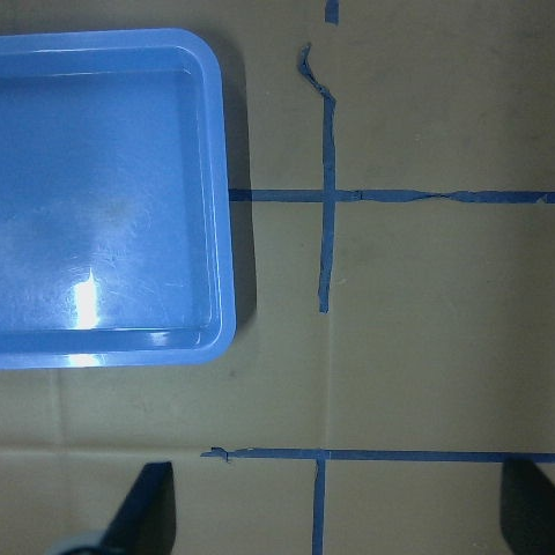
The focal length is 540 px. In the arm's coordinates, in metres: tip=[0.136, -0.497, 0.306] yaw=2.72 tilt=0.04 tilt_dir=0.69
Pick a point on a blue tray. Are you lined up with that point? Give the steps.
Blue tray: at (78, 230)
Going straight down, the gripper lands at: (316, 290)
Offset right in the image: about -0.203 m
Offset up in the image: about 0.058 m
Image right, in the arm's axes = (cos(yaw), sin(yaw)) = (cos(2.72), sin(2.72)) = (-0.912, 0.409)
Image up, in the arm's axes = (-sin(yaw), cos(yaw)) = (-0.409, -0.912)
Move = offset right * image right + offset up * image up = -0.203 * (-0.912, 0.409) + 0.058 * (-0.409, -0.912) = (0.161, -0.136) m
Goal = tip + move = (0.136, -0.497) + (0.161, -0.136) = (0.297, -0.633) m
Distance to move = sqrt(0.161^2 + (-0.136)^2) = 0.211 m
Lined up (within 0.02 m)? 0.211 >= 0.02, so no
